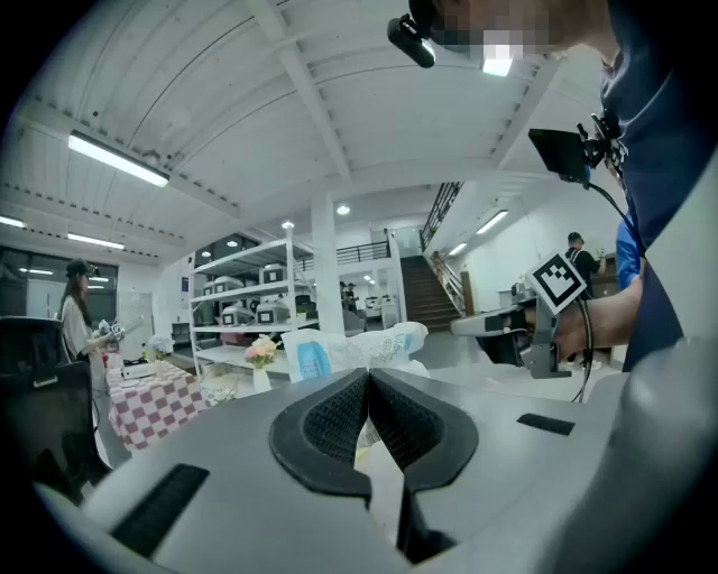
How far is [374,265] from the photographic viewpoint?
7.109m

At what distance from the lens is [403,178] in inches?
76.67

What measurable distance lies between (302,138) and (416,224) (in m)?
6.861

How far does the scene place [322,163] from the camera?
182.7 centimetres

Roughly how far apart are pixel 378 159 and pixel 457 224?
3.101 m

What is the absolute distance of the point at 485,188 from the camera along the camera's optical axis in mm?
2453

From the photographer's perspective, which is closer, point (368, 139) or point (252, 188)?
point (368, 139)

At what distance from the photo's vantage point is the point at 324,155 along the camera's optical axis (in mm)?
1711

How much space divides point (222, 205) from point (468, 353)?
13.790 ft

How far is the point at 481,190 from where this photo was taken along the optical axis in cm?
250.0

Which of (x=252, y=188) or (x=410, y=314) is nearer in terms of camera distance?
(x=252, y=188)

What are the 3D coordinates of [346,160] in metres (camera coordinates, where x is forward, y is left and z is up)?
(1.696, 0.208, 1.436)

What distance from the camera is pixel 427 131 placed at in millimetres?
1435

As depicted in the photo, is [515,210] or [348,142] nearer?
[348,142]

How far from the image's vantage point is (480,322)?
21.0cm

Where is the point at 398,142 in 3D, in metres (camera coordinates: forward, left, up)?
(1.607, -0.401, 1.651)

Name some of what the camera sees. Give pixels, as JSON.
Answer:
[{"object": "bag", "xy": [365, 348]}]

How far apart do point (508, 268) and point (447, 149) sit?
3.034 m
